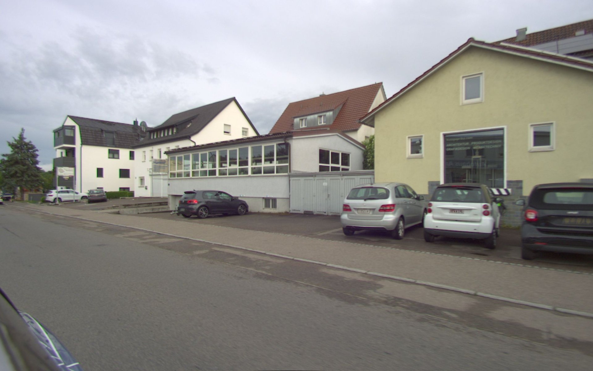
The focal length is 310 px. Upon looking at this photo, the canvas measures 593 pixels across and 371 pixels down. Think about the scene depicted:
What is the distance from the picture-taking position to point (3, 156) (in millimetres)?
53351

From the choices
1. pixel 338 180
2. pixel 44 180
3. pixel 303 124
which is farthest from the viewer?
pixel 44 180

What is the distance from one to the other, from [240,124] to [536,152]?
32.9m

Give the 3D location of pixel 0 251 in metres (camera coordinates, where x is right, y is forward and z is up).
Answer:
(-7.68, 8.12, -1.72)

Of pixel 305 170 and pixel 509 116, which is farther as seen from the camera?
pixel 305 170

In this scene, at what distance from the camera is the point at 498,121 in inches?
419

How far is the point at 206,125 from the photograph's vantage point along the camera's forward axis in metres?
34.8

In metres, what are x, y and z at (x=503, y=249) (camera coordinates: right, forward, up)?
(4.92, 7.17, -1.48)

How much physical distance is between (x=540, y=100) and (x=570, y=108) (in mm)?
818

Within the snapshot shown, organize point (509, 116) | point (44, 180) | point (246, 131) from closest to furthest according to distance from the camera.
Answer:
point (509, 116)
point (246, 131)
point (44, 180)

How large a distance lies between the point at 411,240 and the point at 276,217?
8.94 m

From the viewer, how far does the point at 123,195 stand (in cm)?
3927

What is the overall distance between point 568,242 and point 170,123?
150 ft

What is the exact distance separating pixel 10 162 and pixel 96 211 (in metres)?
44.9

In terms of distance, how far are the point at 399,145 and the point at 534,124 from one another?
174 inches

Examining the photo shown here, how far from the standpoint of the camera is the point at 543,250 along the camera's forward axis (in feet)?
19.8

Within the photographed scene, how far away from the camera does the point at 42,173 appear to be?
57.8 m

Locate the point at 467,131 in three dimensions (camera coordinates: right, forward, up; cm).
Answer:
(643, 1131, 189)

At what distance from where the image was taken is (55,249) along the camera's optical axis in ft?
27.8

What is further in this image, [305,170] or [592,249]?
[305,170]

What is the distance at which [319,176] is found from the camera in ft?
51.6

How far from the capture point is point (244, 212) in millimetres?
18153

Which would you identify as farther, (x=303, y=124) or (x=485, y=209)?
(x=303, y=124)
